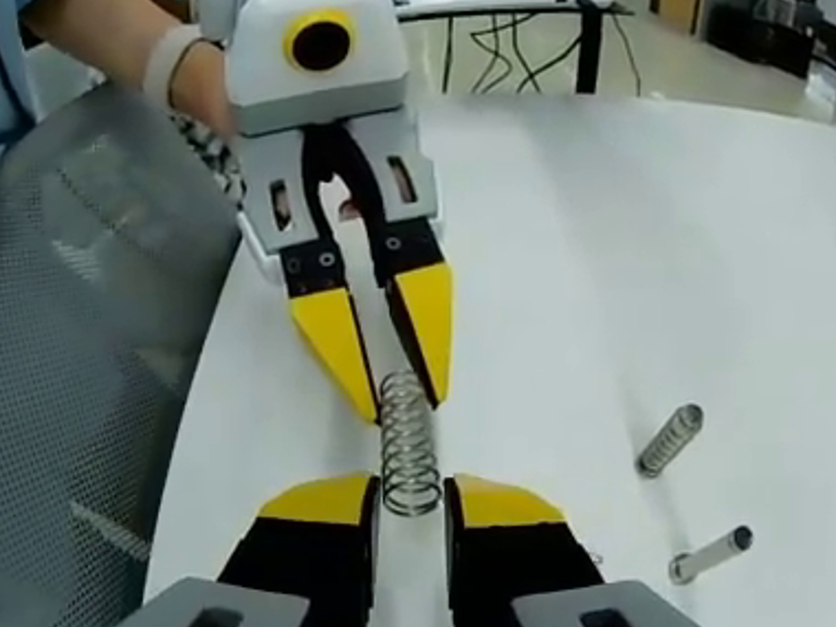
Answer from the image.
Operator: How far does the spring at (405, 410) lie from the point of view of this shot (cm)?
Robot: 14
